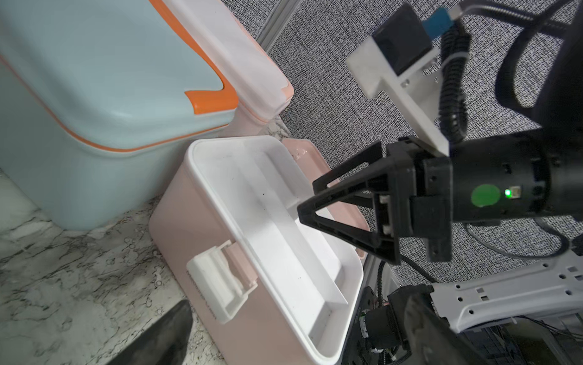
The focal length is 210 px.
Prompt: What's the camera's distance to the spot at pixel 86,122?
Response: 4.9 in.

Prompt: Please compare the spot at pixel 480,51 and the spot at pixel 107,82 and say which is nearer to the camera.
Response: The spot at pixel 107,82.

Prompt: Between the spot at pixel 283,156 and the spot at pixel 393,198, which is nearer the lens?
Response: The spot at pixel 393,198.

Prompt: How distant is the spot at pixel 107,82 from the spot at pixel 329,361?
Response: 9.2 in.

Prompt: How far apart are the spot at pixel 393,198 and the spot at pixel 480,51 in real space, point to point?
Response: 23.8 in.

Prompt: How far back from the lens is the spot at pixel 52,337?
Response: 6.3 in.

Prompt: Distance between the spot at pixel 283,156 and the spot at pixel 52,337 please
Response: 10.0 in.

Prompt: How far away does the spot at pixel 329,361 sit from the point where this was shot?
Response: 6.2 in.

